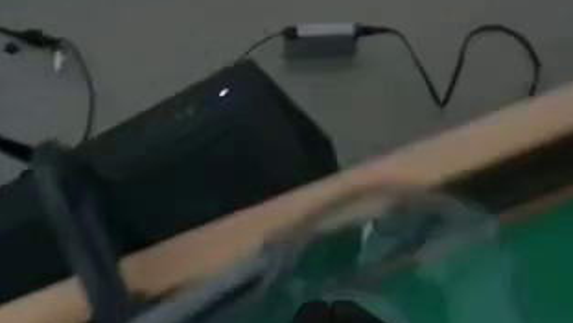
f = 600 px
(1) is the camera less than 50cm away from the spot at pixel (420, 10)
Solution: No.
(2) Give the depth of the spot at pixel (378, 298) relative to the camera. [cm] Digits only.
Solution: 24.5
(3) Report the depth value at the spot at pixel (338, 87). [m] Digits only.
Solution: 1.216
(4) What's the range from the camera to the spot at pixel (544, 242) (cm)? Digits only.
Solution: 25.0
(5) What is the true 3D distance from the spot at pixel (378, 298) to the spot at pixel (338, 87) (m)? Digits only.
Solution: 0.993
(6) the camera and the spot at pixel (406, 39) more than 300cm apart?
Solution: No.
